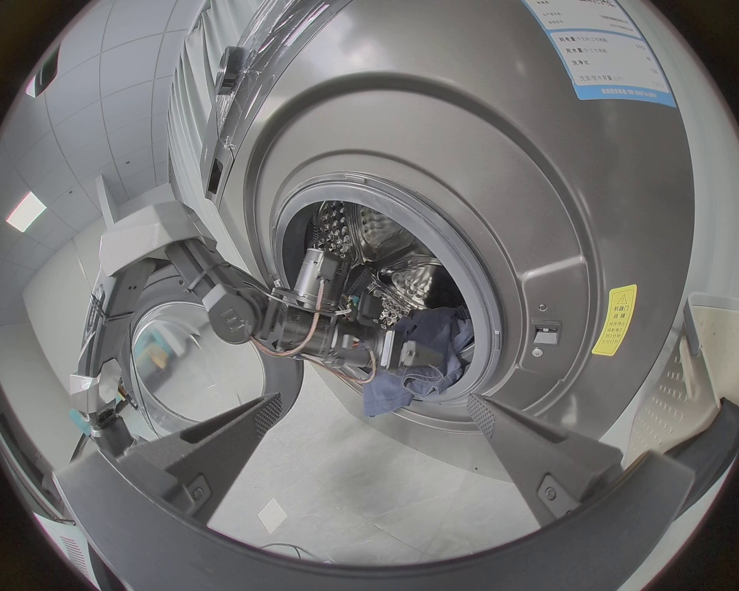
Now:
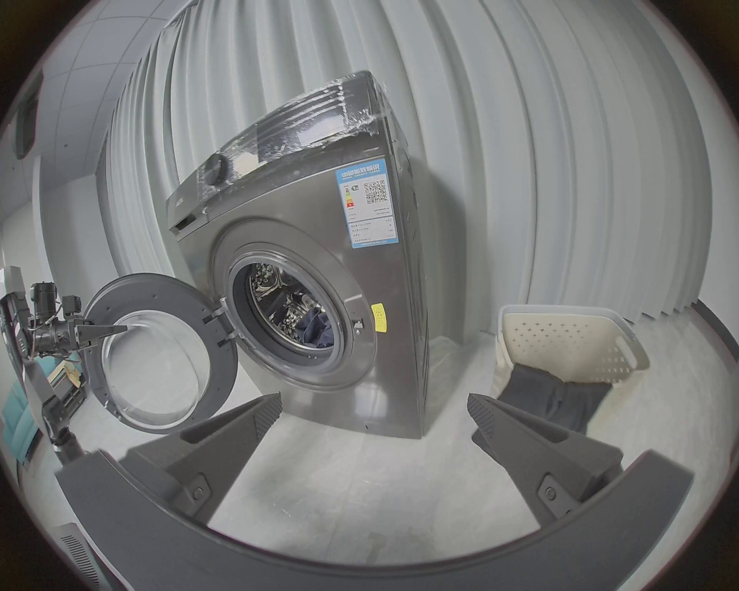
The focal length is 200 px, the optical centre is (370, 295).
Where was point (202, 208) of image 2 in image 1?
[223, 142]
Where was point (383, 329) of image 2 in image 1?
[612, 350]
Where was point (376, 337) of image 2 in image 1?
[580, 366]
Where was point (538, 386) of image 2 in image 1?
out of view
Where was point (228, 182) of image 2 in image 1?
[244, 72]
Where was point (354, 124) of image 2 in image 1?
out of view
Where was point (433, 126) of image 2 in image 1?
out of view
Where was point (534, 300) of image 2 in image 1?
out of view
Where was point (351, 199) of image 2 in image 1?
out of view
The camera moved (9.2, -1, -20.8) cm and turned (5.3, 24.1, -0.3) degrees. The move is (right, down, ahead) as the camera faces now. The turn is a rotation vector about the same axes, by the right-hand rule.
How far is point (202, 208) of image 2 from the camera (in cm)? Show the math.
In image 1: (223, 142)
Lens distortion: too large to triangulate
Depth ~ 31.6 cm
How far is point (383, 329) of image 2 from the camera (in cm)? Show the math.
In image 1: (612, 350)
Lens distortion: too large to triangulate
Depth ~ 34.0 cm
